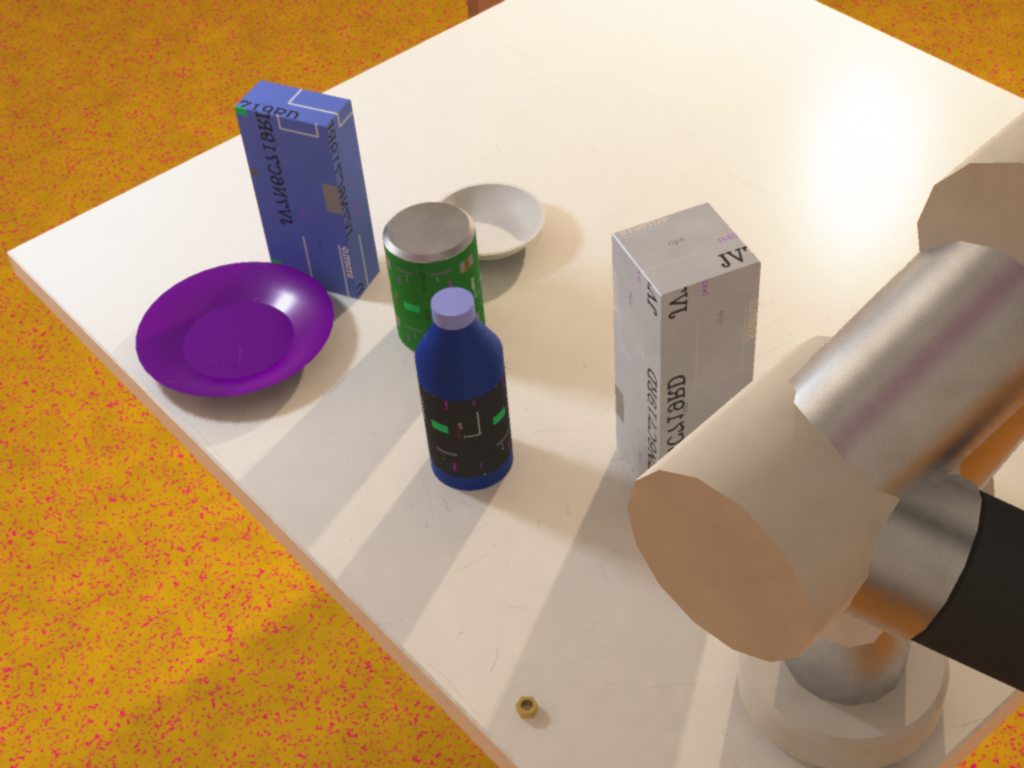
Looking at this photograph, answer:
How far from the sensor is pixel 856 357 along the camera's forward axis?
62.2cm

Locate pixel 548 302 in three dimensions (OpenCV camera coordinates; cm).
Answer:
(3.1, -7.0, 126.1)

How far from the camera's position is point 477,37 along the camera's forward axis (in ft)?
5.137

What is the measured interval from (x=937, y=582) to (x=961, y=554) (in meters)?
0.015

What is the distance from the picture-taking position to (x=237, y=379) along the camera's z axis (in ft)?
3.972

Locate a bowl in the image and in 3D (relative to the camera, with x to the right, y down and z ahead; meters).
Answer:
(500,216), at (-0.010, -0.152, 1.342)

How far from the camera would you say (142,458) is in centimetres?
228.7

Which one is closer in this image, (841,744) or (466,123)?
(841,744)

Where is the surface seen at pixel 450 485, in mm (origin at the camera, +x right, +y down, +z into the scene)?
(-47, 77, 1118)

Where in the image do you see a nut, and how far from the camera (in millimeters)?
(527, 713), 968 millimeters

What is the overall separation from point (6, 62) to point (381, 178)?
2033 mm

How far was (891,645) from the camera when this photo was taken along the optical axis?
88.6 centimetres

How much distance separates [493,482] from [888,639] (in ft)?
1.135

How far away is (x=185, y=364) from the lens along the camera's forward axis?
122.8 centimetres

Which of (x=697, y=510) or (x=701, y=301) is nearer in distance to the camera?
(x=697, y=510)

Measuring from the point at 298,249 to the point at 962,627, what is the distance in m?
0.772

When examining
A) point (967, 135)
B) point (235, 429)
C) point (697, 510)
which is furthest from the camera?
point (967, 135)

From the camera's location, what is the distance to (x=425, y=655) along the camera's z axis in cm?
101.3

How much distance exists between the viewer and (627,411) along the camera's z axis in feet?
3.551
